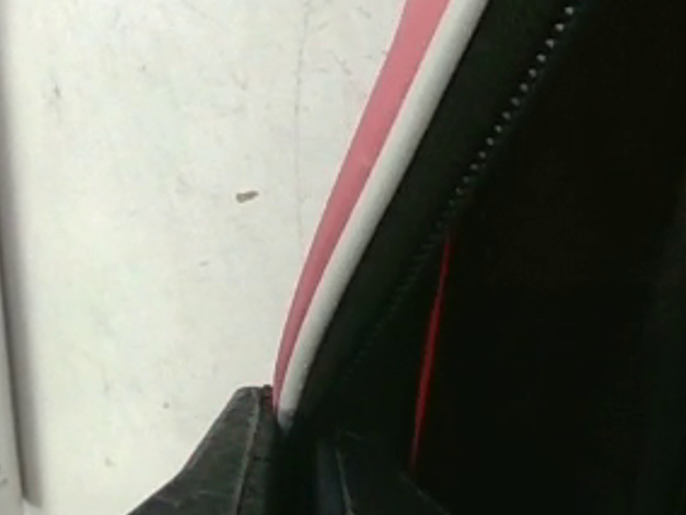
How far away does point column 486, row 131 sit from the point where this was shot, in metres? 0.12 m
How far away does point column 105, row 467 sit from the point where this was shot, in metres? 0.52 m
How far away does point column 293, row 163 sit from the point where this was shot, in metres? 0.36 m
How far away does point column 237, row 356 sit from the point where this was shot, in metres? 0.42 m
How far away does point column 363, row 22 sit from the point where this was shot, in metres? 0.33 m
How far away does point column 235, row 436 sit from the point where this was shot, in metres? 0.12 m
